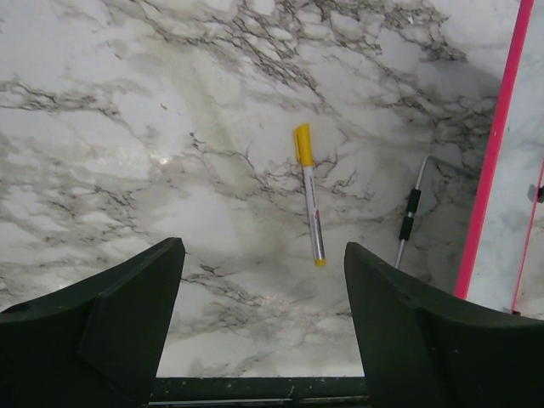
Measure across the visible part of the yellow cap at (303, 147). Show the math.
Real size: about 4.0 cm
Edges: (301, 125), (305, 166)
Apparent size = sqrt((305 - 301)^2 + (166 - 125)^2) = 41 px
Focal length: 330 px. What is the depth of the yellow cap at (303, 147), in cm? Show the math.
Depth = focal length * real size / apparent size = 330 * 4.0 / 41 = 32.2 cm
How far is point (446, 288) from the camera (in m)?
0.391
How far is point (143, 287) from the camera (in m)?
0.104
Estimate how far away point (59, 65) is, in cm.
26.8
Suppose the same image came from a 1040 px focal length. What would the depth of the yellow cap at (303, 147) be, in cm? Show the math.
Depth = focal length * real size / apparent size = 1040 * 4.0 / 41 = 101.5 cm
